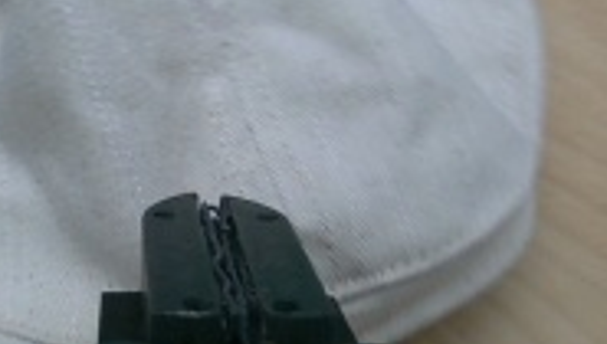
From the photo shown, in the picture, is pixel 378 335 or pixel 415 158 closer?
pixel 378 335

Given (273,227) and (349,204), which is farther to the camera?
(349,204)

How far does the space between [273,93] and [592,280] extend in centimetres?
7.6

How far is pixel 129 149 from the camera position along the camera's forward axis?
0.139 meters

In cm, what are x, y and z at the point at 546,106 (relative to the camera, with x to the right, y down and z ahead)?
(5.7, -1.6, 19.1)

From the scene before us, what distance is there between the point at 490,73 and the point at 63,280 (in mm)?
115

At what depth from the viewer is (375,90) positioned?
0.165 meters

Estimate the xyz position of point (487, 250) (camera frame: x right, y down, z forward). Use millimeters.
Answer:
(34, 15, 148)

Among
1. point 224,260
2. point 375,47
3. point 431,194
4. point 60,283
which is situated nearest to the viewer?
point 224,260

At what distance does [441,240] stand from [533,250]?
29mm

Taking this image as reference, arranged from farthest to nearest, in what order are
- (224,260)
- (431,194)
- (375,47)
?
(375,47) → (431,194) → (224,260)

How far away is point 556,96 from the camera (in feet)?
0.633

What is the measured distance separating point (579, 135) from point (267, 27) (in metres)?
0.078

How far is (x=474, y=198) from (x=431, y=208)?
11 millimetres

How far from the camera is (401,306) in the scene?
0.441 feet

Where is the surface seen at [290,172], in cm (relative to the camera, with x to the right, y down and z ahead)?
(-0.3, 0.0, 14.2)

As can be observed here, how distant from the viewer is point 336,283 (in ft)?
0.415

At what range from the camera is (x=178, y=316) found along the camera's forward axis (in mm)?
77

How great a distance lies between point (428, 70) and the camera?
174 millimetres

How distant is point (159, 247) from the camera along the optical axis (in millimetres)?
91

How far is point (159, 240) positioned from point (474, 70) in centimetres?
11.4

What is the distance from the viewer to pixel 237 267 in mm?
91

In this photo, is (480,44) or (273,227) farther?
(480,44)
